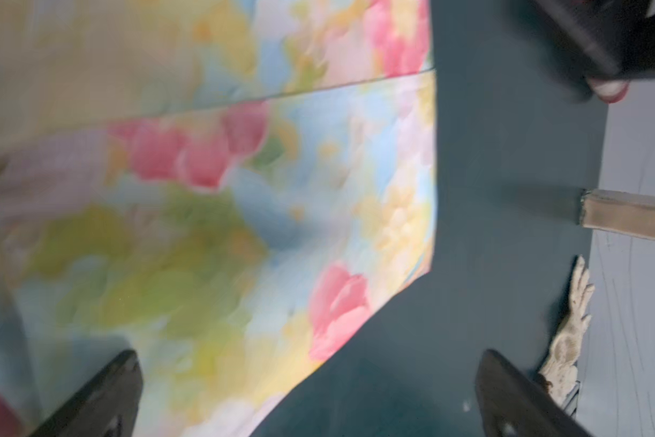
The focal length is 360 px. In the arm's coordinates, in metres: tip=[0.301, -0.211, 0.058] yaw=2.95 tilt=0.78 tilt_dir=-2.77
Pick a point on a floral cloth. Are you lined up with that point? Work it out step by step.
Floral cloth: pixel (118, 75)
Going straight down, the gripper lands at: (245, 333)
Offset right in the picture ~ -0.034 m
Offset up in the picture ~ 0.073 m
Picture right, in the arm's axes = (cos(yaw), sin(yaw)) = (cos(2.95), sin(2.95)) = (-0.982, 0.190)
Picture up, in the arm's axes = (-sin(yaw), cos(yaw)) = (-0.190, -0.982)
Move = offset right * picture right + offset up * picture up = -0.034 * (-0.982, 0.190) + 0.073 * (-0.190, -0.982) = (0.020, -0.078) m
New position = tip + move = (0.301, -0.211) + (0.020, -0.078) = (0.321, -0.289) m
Distance to move = sqrt(0.020**2 + (-0.078)**2) = 0.081 m
Lined up (within 0.02 m)? 0.081 >= 0.02, so no
